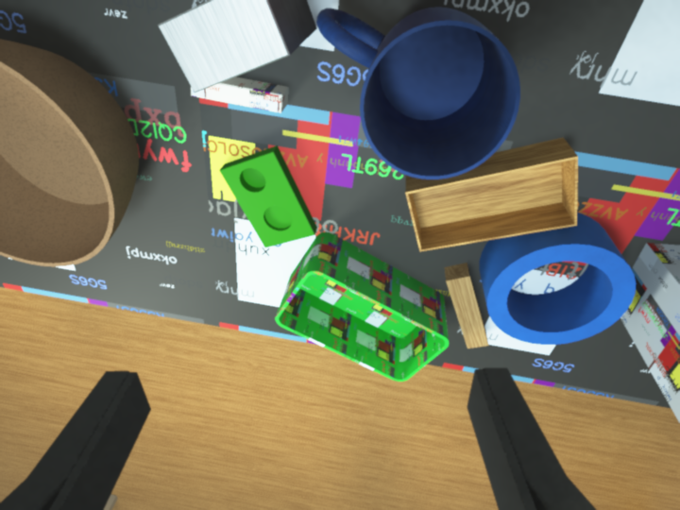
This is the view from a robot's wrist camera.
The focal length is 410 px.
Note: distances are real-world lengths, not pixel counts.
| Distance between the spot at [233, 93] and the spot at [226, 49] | 7.6 centimeters |
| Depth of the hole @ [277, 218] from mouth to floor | 0.4 centimeters |
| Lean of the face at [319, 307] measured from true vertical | 0° |
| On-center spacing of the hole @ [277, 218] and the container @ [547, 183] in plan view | 17.1 centimeters |
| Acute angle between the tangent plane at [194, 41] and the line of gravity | 90° |
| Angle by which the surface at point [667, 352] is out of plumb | 0° |
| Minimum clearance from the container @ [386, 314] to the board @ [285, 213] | 0.6 centimeters |
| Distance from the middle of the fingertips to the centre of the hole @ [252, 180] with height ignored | 11.6 centimeters |
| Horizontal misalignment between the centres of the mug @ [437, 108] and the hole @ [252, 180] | 15.8 centimeters |
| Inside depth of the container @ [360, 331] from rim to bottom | 5.3 centimeters |
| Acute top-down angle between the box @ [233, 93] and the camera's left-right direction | 8° |
